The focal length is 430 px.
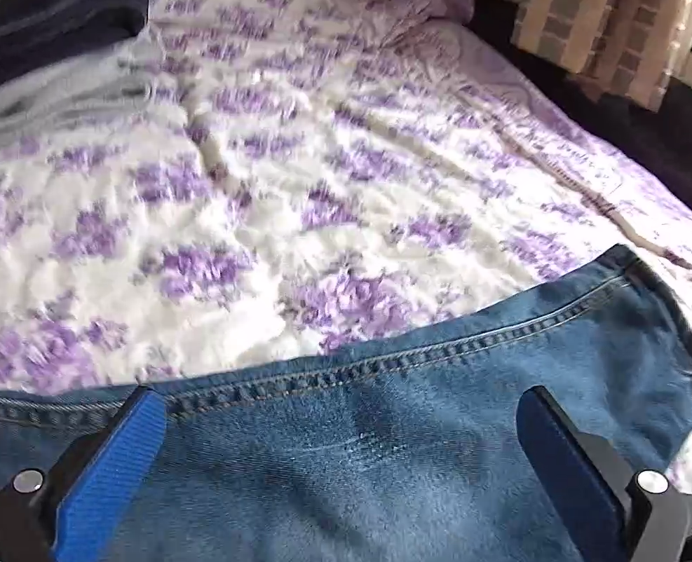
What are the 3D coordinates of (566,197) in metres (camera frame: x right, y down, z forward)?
(0.216, -0.080, 0.378)

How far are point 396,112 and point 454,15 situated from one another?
43.9cm

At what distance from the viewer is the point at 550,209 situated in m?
0.347

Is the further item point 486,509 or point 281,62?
point 281,62

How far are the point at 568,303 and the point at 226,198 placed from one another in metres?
0.220

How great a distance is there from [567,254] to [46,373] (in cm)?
33.6

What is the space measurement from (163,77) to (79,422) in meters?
0.439

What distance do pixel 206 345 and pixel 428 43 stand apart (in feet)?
2.296

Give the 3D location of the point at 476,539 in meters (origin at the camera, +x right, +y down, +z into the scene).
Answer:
(0.044, 0.087, 0.122)

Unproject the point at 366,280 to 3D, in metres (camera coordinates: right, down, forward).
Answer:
(0.011, 0.000, 0.241)

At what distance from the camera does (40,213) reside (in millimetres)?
225

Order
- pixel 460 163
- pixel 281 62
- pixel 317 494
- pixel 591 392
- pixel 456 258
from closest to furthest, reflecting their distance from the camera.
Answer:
pixel 317 494 < pixel 591 392 < pixel 456 258 < pixel 460 163 < pixel 281 62

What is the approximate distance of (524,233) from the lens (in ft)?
1.003

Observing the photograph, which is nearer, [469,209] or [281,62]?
[469,209]

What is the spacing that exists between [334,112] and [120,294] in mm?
303

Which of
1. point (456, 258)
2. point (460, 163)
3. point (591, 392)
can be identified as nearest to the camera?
point (591, 392)

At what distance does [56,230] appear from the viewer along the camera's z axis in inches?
8.56

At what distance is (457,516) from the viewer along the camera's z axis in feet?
0.417

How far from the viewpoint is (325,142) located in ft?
1.185

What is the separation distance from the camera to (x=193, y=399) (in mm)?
142

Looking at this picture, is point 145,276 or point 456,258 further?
point 456,258

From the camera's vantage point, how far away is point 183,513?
11.5cm

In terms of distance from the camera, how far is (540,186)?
0.378 m
